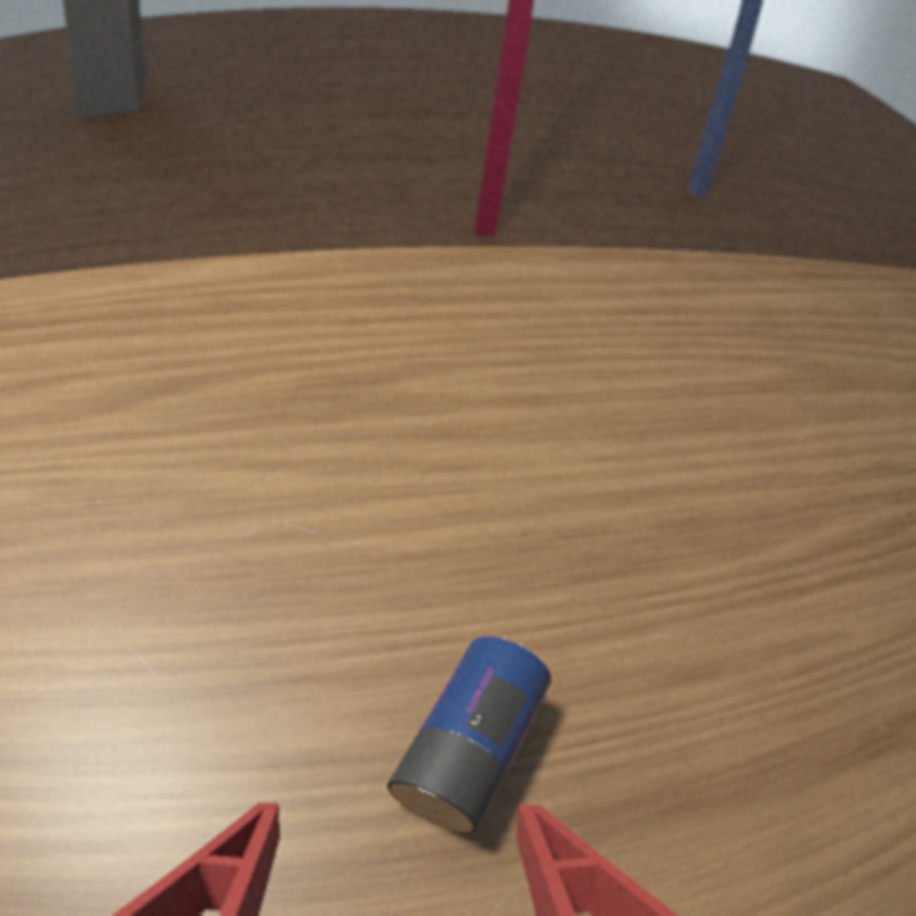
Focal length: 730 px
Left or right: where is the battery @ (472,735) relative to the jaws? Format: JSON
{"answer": "right"}
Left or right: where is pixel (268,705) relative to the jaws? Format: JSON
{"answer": "left"}
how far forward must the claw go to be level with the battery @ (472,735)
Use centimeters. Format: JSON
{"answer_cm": 8.7}
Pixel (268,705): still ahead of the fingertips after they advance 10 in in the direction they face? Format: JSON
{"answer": false}
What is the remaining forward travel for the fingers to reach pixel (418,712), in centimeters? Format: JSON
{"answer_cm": 12.5}
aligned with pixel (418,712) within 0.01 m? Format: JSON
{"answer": false}
